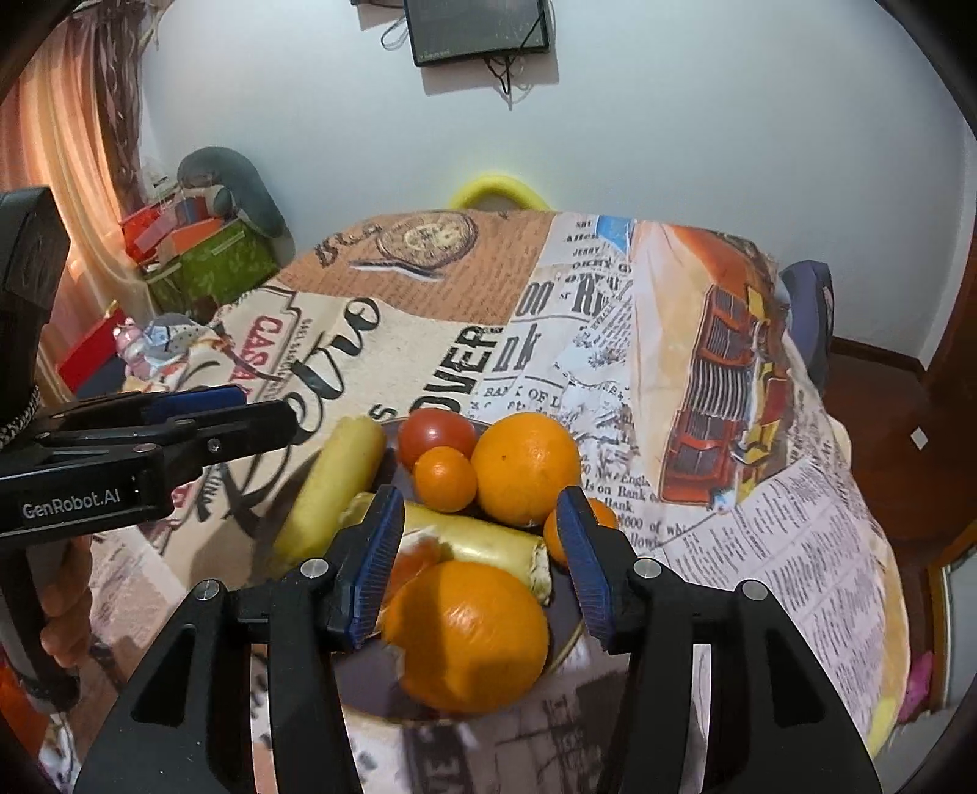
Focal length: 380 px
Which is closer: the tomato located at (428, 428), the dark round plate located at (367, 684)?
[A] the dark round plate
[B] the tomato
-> [A] the dark round plate
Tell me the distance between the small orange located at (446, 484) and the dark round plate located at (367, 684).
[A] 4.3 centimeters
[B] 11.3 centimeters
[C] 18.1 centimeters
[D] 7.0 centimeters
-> [B] 11.3 centimeters
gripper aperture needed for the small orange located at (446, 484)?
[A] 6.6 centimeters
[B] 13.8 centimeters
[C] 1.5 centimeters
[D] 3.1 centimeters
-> [D] 3.1 centimeters
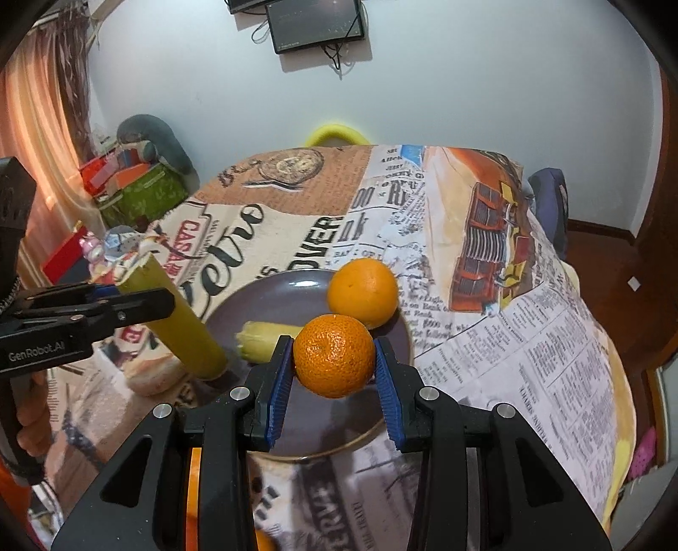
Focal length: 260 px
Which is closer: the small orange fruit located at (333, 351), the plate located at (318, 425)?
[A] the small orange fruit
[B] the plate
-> [A] the small orange fruit
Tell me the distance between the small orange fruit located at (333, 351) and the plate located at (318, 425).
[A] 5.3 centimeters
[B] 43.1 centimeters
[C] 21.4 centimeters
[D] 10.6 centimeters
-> [D] 10.6 centimeters
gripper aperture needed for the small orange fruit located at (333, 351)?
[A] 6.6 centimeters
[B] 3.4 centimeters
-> [B] 3.4 centimeters
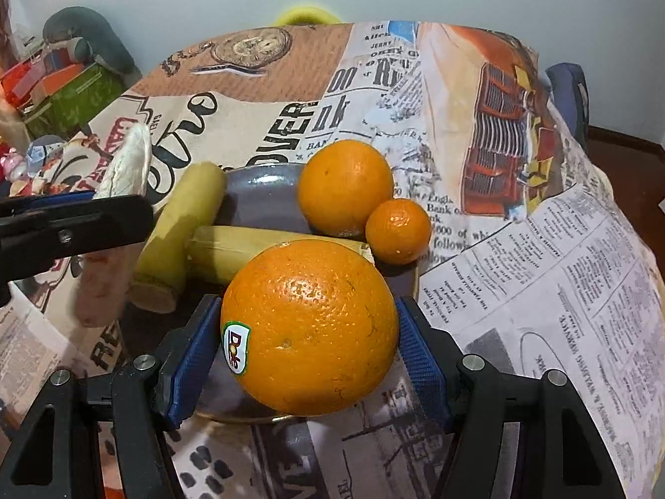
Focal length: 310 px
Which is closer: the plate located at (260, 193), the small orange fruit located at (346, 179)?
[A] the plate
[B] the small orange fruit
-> [B] the small orange fruit
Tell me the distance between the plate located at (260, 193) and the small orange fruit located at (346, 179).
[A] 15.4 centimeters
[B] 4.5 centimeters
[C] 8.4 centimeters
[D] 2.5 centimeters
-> [C] 8.4 centimeters
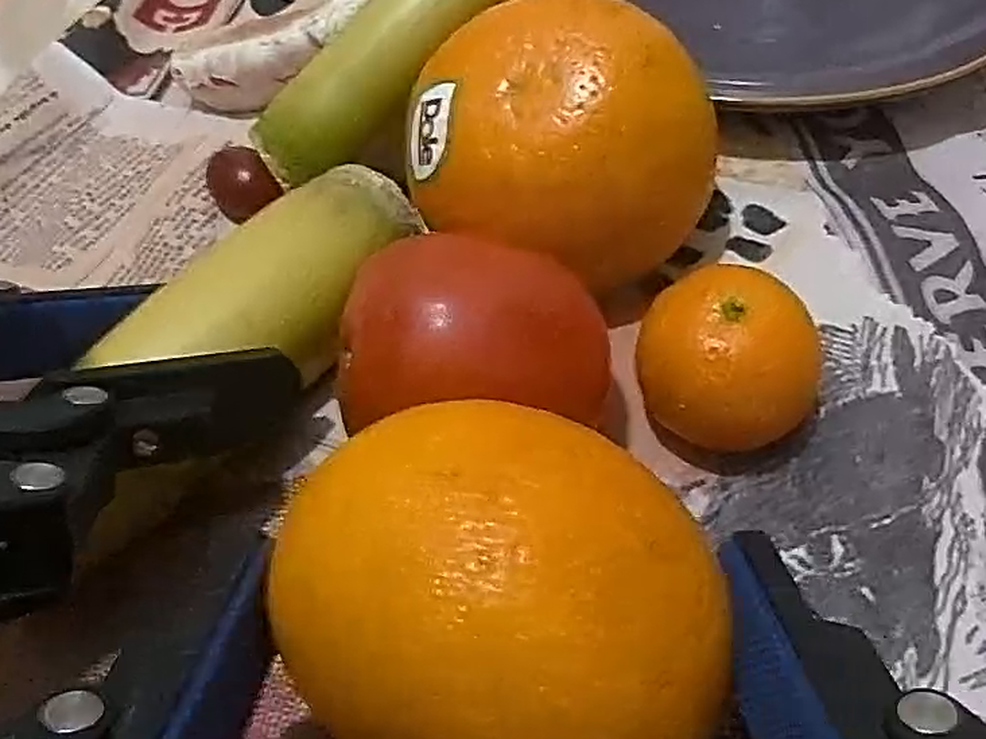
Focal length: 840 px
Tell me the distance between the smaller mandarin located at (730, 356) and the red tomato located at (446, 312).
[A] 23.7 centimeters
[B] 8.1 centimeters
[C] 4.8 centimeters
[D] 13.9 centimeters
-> [C] 4.8 centimeters
